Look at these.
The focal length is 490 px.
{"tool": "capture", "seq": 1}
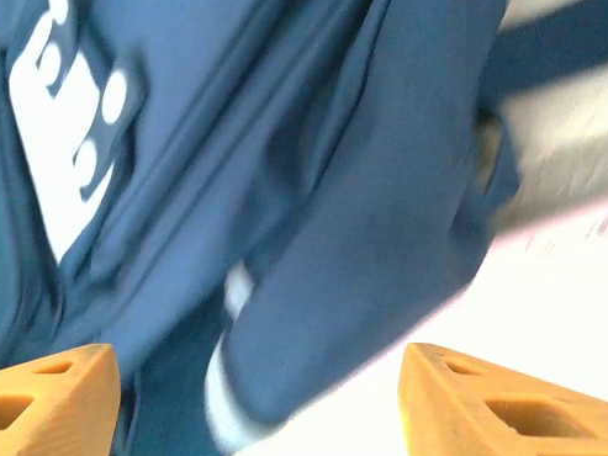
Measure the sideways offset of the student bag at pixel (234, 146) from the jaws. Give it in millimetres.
left 8 millimetres
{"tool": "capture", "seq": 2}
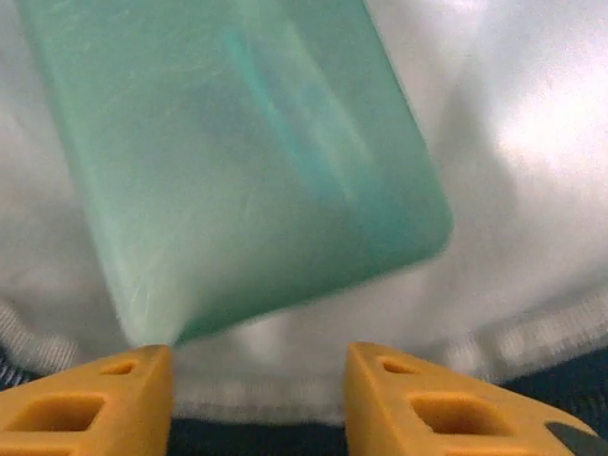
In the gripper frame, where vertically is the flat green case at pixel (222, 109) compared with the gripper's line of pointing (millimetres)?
up 43 millimetres
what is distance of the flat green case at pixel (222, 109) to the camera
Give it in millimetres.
97 millimetres
